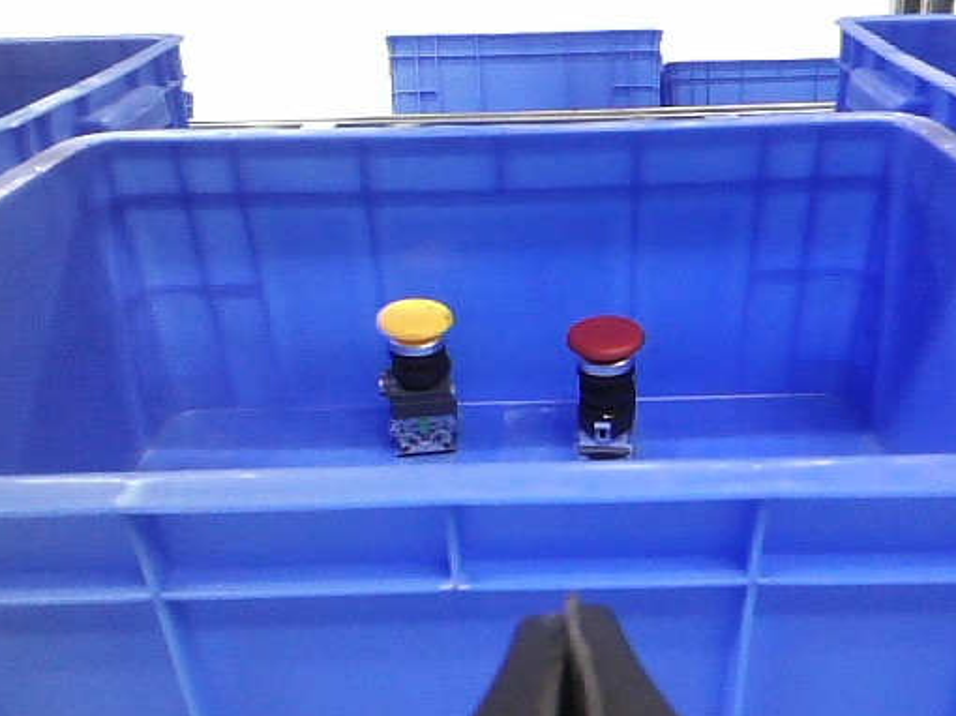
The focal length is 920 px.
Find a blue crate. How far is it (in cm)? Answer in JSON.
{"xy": [561, 70], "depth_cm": 116.4}
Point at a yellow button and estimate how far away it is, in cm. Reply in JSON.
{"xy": [415, 319], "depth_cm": 44.8}
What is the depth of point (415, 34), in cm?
115.2
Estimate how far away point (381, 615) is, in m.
0.220
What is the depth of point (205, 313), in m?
0.488
